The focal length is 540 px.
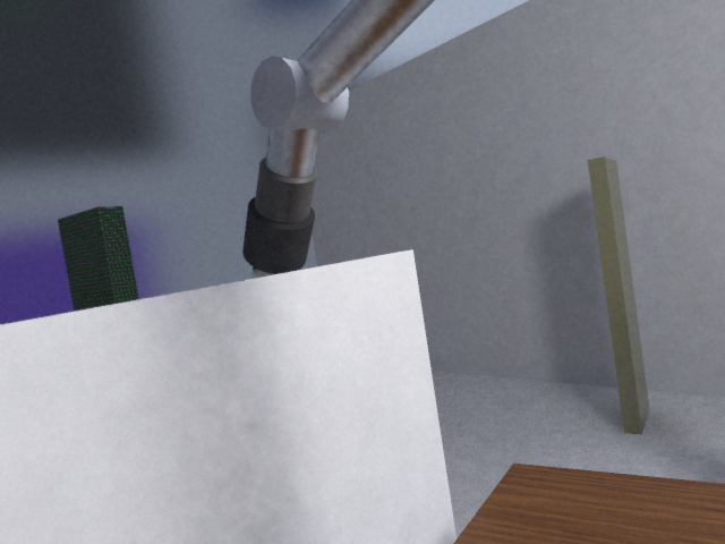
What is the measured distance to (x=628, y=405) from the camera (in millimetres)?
2621

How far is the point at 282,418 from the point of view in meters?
0.49

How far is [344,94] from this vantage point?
0.49m

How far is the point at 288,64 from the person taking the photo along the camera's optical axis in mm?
447

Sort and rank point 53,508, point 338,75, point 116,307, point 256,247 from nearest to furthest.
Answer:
point 53,508 → point 116,307 → point 338,75 → point 256,247

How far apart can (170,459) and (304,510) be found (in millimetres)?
164

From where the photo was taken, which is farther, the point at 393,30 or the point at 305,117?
the point at 305,117

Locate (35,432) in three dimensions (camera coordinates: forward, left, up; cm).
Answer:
(31.8, 19.4, -9.5)

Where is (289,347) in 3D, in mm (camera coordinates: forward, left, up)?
(507, 69, -71)

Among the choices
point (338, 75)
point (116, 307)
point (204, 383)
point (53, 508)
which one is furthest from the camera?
point (338, 75)

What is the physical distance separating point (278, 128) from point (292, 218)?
0.10 m

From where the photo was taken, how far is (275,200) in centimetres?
52.1

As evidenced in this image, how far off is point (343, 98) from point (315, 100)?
1.44 inches

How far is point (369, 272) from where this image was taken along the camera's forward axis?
0.64 meters

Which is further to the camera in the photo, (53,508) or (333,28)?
(333,28)

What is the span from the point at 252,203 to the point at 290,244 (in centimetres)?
6.0

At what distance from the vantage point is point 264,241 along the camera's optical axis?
0.54m

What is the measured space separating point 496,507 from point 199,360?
36.2cm

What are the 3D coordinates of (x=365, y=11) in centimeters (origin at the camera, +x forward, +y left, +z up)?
(41.8, -0.2, 20.3)

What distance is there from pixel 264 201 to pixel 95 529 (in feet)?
1.01

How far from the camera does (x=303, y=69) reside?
45.5 cm

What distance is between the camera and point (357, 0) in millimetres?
422

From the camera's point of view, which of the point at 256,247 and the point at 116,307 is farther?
the point at 256,247
